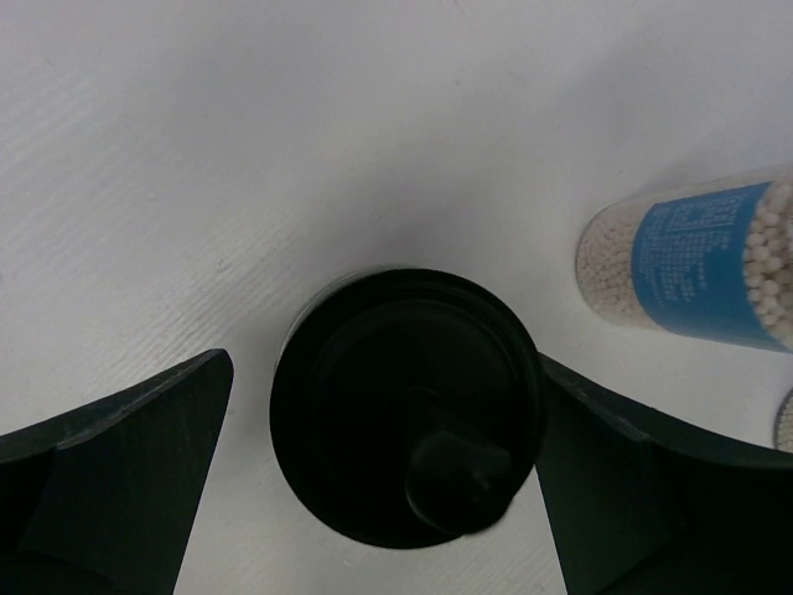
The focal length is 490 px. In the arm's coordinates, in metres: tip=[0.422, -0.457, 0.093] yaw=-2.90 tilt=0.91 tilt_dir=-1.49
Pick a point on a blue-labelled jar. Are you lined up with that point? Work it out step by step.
Blue-labelled jar: pixel (694, 267)
Going straight down, the gripper lands at: (373, 360)
Gap right in the image: about 0.099 m
Gap up in the image: about 0.030 m
Image right, in the arm's axes = (cos(yaw), sin(yaw)) = (cos(-2.90), sin(-2.90)) = (-0.971, -0.239)
Image up, in the arm's axes = (-sin(yaw), cos(yaw)) = (0.239, -0.971)
Move = gap right * image right + gap up * image up = 0.099 * (-0.971, -0.239) + 0.030 * (0.239, -0.971) = (-0.089, -0.053) m
New position = tip + move = (0.422, -0.457) + (-0.089, -0.053) = (0.333, -0.510) m
Length of the move = sqrt((-0.089)^2 + (-0.053)^2) = 0.104 m
Lined up (within 0.02 m)? 0.104 >= 0.02, so no
